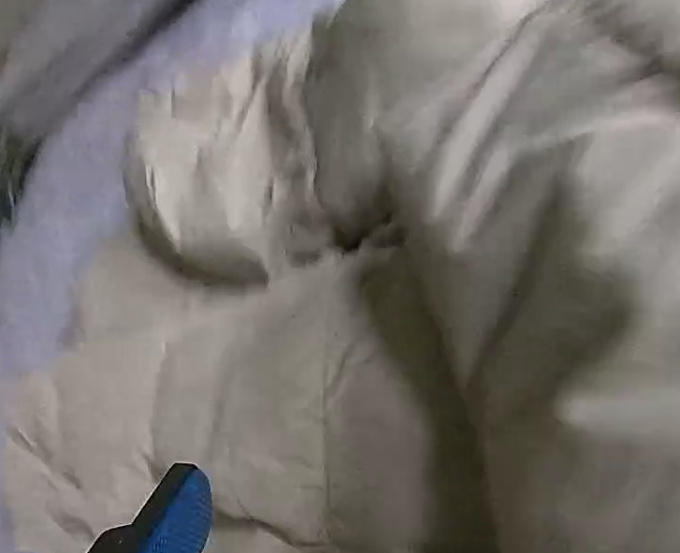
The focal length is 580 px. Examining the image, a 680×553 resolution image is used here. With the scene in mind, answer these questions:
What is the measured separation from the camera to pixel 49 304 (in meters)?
0.413

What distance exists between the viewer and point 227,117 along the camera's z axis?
23.0cm

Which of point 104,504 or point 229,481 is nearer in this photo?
point 229,481

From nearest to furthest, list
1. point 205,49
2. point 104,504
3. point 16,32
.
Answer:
point 104,504
point 205,49
point 16,32

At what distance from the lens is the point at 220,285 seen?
0.243m

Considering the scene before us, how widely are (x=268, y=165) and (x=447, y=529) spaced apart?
14.5 centimetres

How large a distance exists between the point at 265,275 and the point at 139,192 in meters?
0.077

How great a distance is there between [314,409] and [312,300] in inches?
1.59

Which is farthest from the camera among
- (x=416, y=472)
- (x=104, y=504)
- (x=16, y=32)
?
(x=16, y=32)

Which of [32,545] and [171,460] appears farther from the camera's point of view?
[32,545]

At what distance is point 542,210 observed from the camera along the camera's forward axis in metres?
0.111

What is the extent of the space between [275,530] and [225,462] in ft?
0.126

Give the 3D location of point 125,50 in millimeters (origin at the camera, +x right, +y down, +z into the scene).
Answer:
(-228, -239, 546)

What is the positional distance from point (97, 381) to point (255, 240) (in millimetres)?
123

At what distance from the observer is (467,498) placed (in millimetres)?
139

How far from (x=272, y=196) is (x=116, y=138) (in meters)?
0.305

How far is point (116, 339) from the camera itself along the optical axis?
27.0 cm

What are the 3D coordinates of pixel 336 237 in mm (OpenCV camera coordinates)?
(-1, -14, 208)

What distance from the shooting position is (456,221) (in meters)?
0.132

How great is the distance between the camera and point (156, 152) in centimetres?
23.9

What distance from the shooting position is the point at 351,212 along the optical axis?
0.202 meters

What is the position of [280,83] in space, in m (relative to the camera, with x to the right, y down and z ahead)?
(-0.024, -0.075, 0.217)
